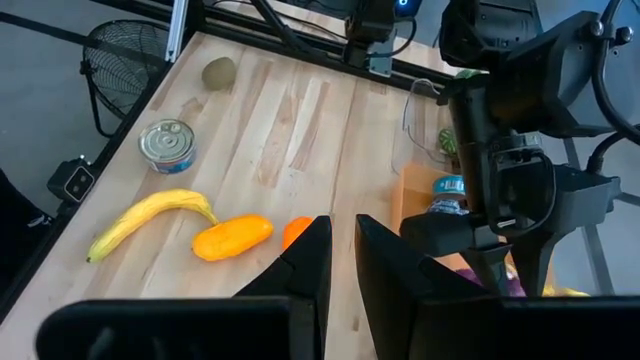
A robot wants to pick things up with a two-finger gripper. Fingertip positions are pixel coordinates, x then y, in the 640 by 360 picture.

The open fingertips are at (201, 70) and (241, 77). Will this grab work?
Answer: Yes

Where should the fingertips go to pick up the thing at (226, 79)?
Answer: [[200, 82], [239, 75]]

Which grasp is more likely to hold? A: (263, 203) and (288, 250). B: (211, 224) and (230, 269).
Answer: B

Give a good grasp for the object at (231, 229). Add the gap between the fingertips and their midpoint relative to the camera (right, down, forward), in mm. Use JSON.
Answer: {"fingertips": [[223, 217], [242, 265]], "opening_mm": 81, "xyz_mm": [-127, 95, 486]}

